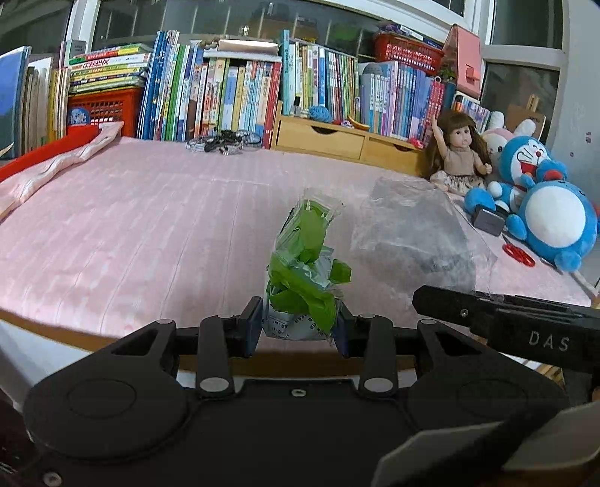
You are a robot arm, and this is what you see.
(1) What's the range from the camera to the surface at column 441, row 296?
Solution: 138 millimeters
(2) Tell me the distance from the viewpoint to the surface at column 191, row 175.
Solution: 426 millimeters
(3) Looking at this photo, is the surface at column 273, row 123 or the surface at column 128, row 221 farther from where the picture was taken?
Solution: the surface at column 273, row 123
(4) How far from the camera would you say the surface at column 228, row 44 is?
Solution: 591 millimeters
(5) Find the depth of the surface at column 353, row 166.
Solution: 686 millimeters
